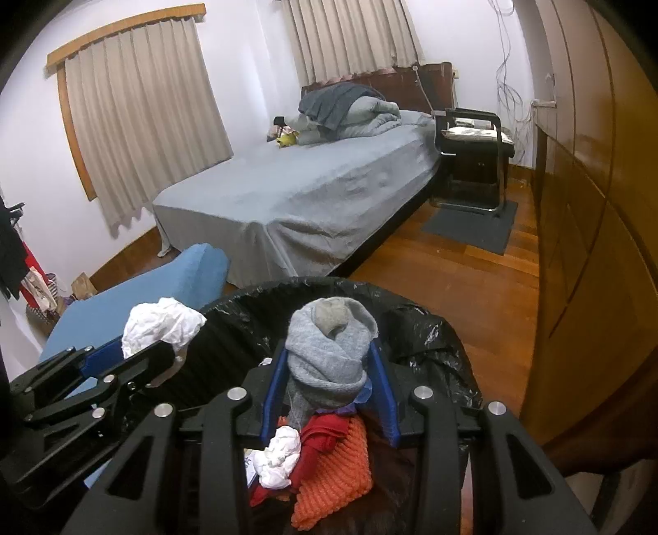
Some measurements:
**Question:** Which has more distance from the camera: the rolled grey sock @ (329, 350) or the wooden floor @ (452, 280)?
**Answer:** wooden floor

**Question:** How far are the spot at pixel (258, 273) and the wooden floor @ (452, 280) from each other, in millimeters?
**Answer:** 765

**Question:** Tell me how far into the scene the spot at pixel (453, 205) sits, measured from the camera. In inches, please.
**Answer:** 55.1

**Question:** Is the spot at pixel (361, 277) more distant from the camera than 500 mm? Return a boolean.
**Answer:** True

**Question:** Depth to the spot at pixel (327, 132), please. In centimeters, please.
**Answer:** 145.9

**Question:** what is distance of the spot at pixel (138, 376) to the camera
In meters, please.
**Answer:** 0.094

